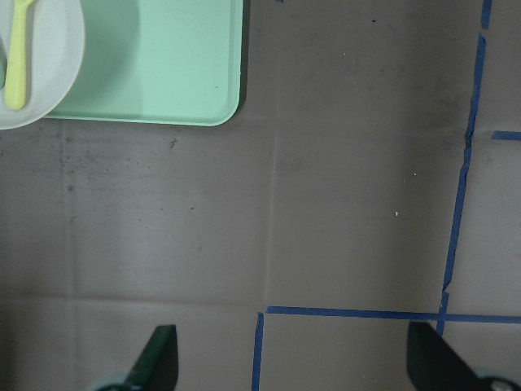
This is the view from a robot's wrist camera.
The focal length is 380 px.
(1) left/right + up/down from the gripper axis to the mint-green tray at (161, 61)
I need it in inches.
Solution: It's 5 inches left and 7 inches up in the gripper's frame.
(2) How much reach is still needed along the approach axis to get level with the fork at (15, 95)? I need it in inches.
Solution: The fork at (15, 95): 11 inches.
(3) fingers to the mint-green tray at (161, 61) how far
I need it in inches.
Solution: Something like 14 inches.
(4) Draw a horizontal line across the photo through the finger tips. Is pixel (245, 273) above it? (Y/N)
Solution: Y.
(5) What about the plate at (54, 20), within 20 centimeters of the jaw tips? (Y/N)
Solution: N.
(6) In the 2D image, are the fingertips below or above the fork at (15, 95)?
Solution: The fingertips appear below the fork at (15, 95) in the 2D image.
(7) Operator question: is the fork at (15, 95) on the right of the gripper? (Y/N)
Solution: N.
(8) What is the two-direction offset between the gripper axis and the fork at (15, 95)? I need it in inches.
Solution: To line the gripper up with the fork at (15, 95) in its own frame, it should move 11 inches left and 6 inches up.
